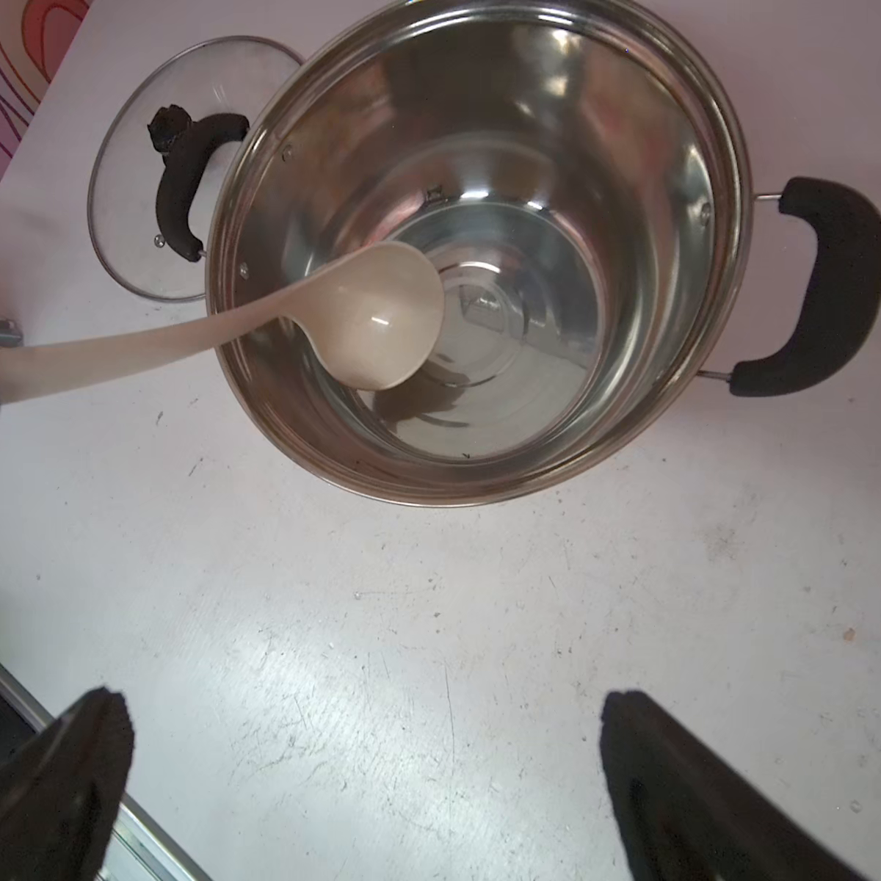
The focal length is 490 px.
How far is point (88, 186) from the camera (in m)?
0.485
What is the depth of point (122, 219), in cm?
46.8
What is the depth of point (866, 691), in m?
0.257
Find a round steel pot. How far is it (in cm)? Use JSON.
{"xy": [517, 136], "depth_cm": 31.1}
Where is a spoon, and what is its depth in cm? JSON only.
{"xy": [365, 310], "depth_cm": 30.5}
